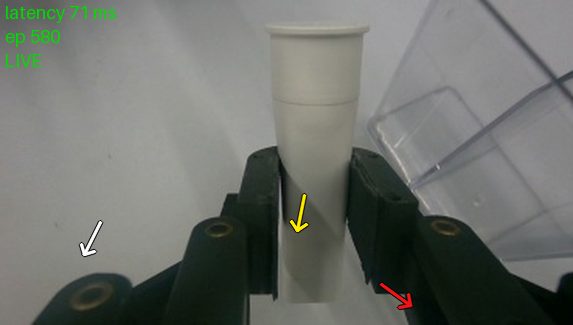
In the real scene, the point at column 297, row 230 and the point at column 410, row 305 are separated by 4 centimeters, point to point.
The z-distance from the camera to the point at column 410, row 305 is 7 centimeters.
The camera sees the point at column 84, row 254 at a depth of 16 centimeters.
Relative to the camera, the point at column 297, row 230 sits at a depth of 10 centimeters.
